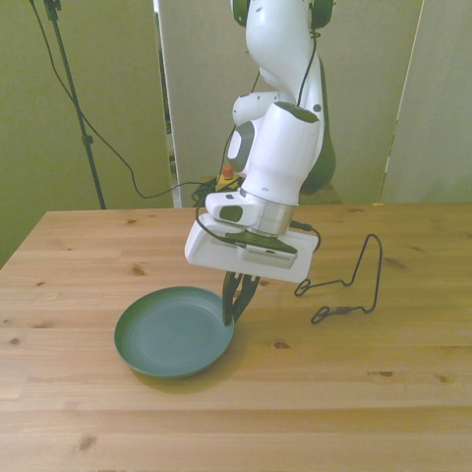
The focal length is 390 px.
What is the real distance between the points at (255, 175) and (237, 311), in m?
0.221
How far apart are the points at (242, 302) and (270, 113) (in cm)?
28.9
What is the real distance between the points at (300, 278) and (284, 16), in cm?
43.0
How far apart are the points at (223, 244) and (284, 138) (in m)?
0.172
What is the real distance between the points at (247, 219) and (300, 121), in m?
0.148
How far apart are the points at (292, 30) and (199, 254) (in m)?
0.402
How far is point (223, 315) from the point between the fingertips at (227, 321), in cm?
1.8
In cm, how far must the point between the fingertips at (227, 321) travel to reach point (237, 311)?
3.0
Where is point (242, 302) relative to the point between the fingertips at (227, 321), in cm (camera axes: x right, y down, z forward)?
2.3, -3.4, -2.0
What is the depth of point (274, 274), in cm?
60.3
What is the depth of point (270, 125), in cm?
52.2
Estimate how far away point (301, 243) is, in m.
0.592
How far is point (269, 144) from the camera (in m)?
0.520
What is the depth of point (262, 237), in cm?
56.1
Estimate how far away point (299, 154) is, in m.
0.516
